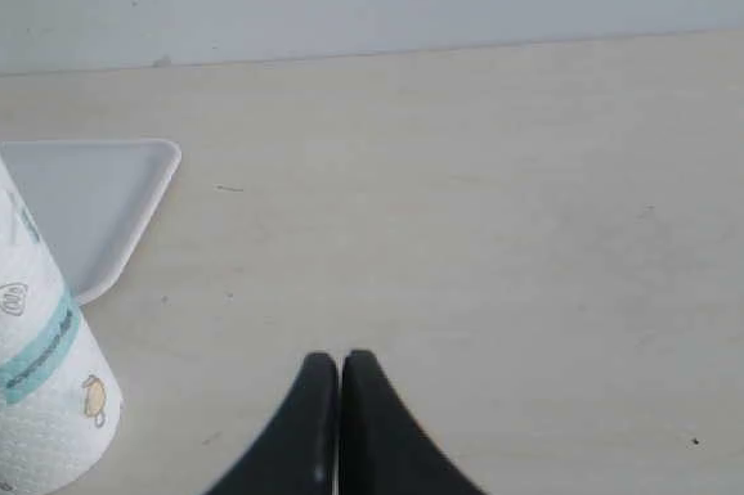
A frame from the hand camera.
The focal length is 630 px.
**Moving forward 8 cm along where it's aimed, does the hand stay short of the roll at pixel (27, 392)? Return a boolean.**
true

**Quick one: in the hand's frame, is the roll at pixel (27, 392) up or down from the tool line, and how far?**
7.9 cm down

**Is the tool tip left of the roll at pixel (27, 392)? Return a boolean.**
false

